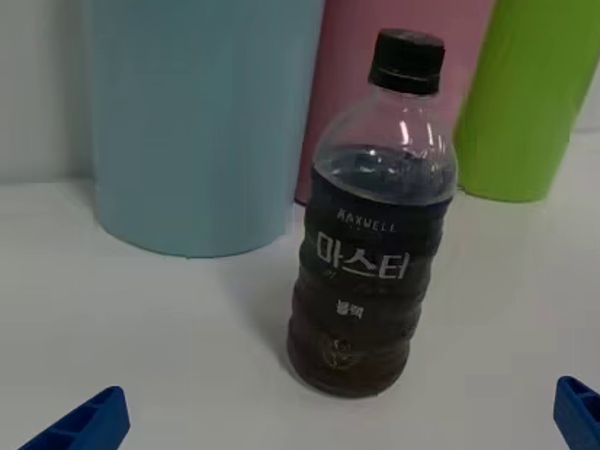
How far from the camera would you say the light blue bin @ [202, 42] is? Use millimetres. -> In camera coordinates, the light blue bin @ [202, 42] has a depth of 329 millimetres.
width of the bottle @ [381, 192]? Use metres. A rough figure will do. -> The span of the bottle @ [381, 192] from edge to edge is 0.06 metres.
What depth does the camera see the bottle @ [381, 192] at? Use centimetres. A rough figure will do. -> In this image, the depth of the bottle @ [381, 192] is roughly 24 centimetres.
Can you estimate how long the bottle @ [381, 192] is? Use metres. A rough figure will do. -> Measured along its longest side, the bottle @ [381, 192] is about 0.18 metres.
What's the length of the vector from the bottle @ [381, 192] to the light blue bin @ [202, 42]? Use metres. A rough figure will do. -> distance from the bottle @ [381, 192] to the light blue bin @ [202, 42] is roughly 0.16 metres
